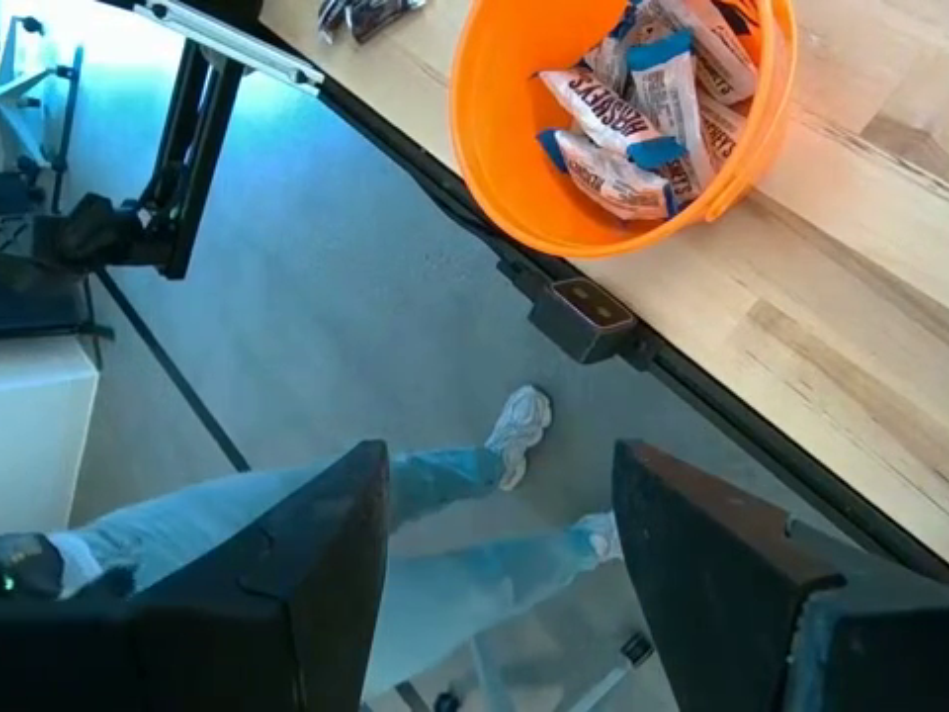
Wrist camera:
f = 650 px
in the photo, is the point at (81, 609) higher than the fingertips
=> no
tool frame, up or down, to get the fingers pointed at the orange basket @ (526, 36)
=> up
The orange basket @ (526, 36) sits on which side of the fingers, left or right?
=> right
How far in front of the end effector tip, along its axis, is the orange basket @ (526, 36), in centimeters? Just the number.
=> 26.4
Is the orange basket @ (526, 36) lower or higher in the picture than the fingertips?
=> higher
